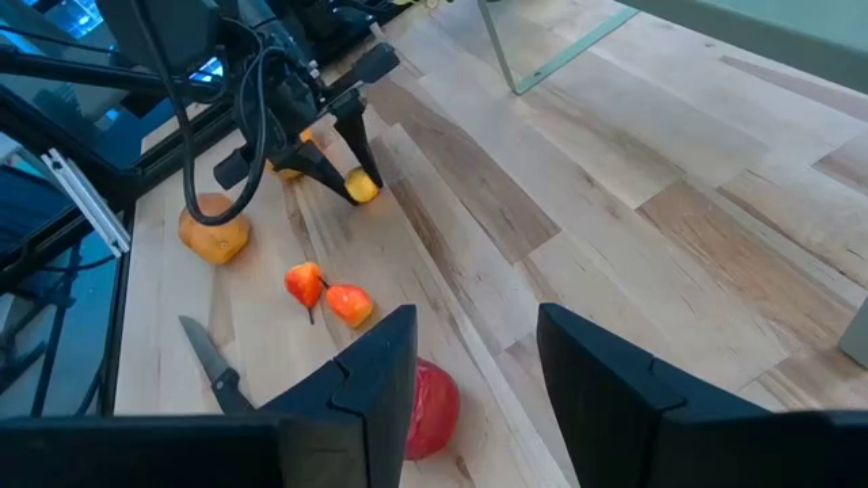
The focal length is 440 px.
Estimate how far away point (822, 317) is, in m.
0.216
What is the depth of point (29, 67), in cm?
48.6
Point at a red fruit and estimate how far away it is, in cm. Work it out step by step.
Location: (438, 399)
Endpoints: (428, 454), (440, 368)
Size in the image = √((440 − 428)² + (454 − 368)²) = 87 px
True size ≈ 4.4 cm
Depth = focal length × true size / size in the image = 440 × 4.4 / 87 = 22.3 cm
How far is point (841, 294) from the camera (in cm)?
21.8
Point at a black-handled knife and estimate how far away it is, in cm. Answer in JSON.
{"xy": [224, 377], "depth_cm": 34.4}
